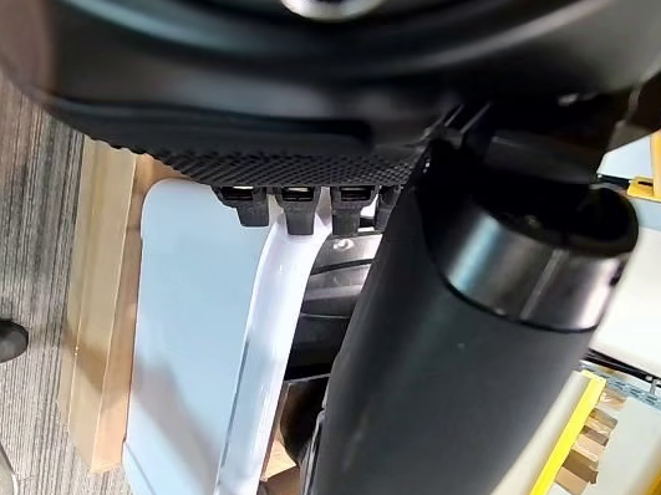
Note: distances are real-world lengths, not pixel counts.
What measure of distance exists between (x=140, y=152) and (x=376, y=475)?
80 millimetres

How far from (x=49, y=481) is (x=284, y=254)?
2.441 feet

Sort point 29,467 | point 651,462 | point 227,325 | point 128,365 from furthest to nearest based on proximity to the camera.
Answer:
point 651,462 → point 29,467 → point 128,365 → point 227,325

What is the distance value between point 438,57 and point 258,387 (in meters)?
0.215

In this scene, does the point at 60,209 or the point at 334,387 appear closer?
the point at 334,387

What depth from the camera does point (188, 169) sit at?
9.4 centimetres

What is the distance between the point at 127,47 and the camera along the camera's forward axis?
0.043 metres

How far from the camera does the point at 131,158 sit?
1.209 feet

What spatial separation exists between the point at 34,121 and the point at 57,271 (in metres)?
0.204

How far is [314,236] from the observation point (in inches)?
7.51

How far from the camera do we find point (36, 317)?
1.785ft

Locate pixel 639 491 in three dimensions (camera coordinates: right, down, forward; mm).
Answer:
(885, 702, 1066)

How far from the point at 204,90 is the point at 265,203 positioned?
9.6cm

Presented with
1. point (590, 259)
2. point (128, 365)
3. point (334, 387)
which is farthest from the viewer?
point (128, 365)

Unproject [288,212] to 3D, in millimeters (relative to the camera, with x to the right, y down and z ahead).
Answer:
(-17, -14, 152)

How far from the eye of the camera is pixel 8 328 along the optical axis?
20.44 inches

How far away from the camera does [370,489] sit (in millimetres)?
79

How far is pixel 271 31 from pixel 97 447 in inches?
22.93

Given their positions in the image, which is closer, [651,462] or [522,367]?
[522,367]

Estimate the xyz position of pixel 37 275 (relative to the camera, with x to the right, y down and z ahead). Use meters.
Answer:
(-0.412, 0.040, 0.530)

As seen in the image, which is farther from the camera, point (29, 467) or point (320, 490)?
point (29, 467)

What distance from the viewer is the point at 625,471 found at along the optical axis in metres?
1.099

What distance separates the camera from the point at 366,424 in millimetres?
72
